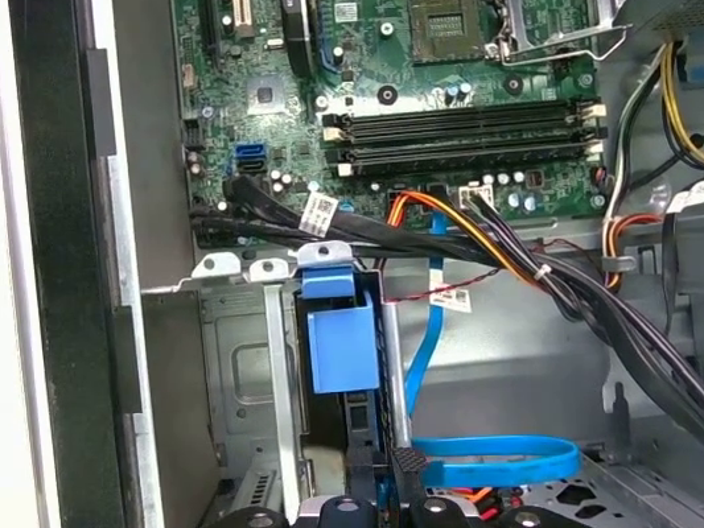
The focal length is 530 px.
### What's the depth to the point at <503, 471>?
~16.5 cm

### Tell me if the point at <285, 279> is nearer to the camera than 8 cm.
no

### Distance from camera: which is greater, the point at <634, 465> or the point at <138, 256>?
the point at <634, 465>

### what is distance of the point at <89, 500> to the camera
~14.6 cm

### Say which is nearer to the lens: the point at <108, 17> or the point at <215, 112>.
the point at <108, 17>

